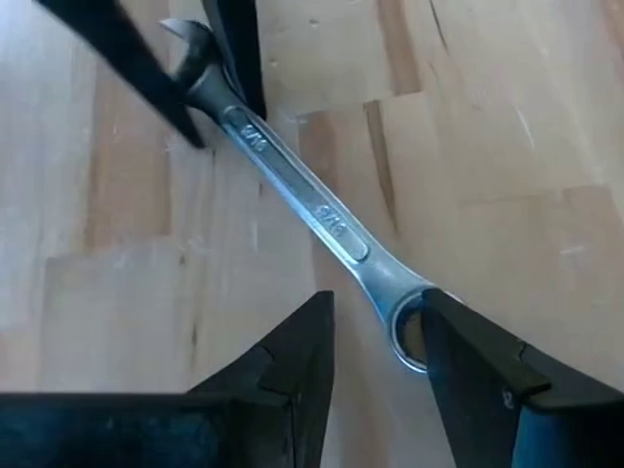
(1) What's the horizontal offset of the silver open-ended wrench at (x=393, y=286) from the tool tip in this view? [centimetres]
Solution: right 0.1 cm
